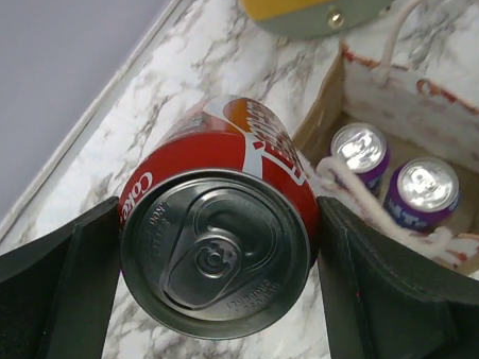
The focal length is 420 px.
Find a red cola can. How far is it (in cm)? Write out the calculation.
Location: (219, 207)
Opposite edges: (121, 262), (308, 183)
Size in pixels = sqrt((308 - 121)**2 + (262 - 183)**2) = 203 px
Real size ~ 5.9 cm
Distance = focal length * real size / size in pixels = 420 * 5.9 / 203 = 12.2 cm
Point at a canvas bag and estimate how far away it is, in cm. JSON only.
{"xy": [424, 120], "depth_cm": 46.6}
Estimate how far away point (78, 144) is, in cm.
65.1
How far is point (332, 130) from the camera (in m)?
0.553
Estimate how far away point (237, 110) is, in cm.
16.2
